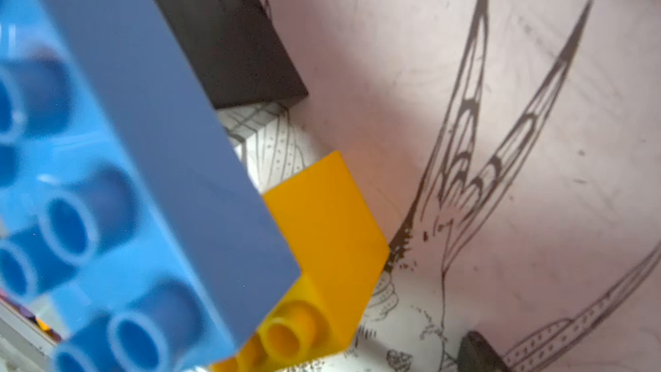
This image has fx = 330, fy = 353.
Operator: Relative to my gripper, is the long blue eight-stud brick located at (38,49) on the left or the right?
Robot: Left.
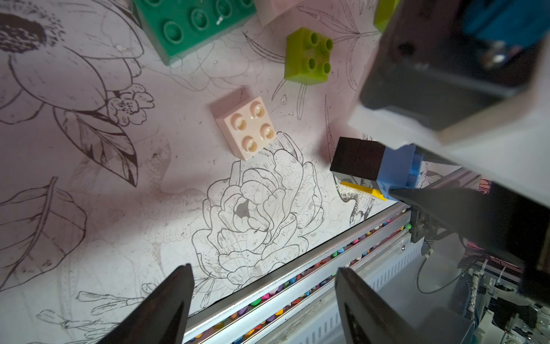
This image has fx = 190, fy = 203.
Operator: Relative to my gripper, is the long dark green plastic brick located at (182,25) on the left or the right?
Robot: Left.
